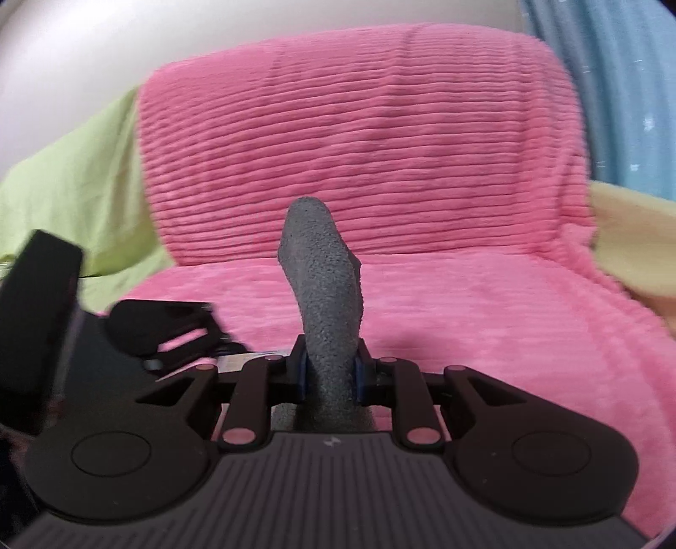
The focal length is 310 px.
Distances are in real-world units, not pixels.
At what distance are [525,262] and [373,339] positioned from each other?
1.014ft

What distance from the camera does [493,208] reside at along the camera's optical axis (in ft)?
1.54

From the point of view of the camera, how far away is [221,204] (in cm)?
50.7

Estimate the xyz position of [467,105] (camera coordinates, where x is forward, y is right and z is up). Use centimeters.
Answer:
(42.1, 21.1, 27.9)

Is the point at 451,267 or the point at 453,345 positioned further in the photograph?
the point at 451,267

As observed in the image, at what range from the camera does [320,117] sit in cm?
44.3

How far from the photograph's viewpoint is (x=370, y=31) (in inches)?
16.37

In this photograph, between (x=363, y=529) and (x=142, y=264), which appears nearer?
(x=363, y=529)

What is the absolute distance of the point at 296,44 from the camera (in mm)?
429

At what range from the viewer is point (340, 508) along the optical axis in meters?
0.04

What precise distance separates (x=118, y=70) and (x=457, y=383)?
1058 millimetres

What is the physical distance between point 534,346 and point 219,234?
0.51 meters

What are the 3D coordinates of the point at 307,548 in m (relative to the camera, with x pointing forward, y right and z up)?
(0.032, -0.004, -0.038)

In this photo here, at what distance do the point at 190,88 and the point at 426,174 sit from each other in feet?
1.48

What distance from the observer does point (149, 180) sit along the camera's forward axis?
51.3cm

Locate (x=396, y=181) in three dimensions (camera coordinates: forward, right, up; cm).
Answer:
(46.9, 9.4, 15.1)

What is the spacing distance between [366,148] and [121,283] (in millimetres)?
580

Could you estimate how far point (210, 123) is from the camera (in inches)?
18.16

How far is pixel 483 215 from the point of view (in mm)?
476

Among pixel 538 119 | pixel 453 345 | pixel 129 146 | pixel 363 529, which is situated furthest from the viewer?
pixel 129 146

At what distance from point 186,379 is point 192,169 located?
0.51 metres

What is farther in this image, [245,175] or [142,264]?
[142,264]

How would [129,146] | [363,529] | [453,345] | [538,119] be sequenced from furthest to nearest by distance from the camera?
1. [129,146]
2. [538,119]
3. [453,345]
4. [363,529]
